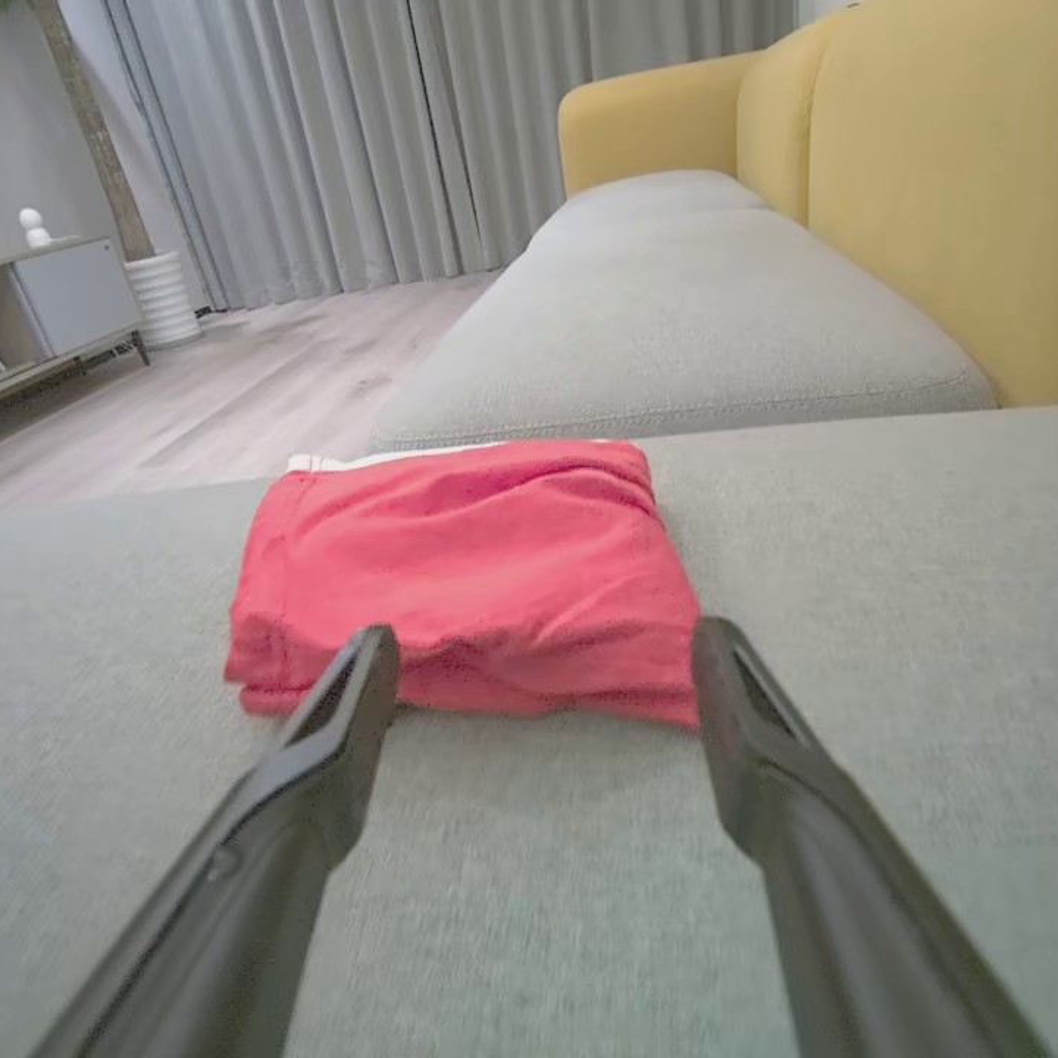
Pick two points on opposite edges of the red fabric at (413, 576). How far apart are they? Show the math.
Real size: about 16.5 cm
Endpoints: (241, 571), (689, 585)
Apparent size = sqrt((689 - 241)^2 + (585 - 571)^2) = 448 px
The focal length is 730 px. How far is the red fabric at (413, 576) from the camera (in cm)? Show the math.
Depth = focal length * real size / apparent size = 730 * 16.5 / 448 = 26.9 cm
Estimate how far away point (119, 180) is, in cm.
290.6
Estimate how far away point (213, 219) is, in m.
3.593
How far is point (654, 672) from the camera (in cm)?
21.3
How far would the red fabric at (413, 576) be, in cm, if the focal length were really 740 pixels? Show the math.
Depth = focal length * real size / apparent size = 740 * 16.5 / 448 = 27.3 cm
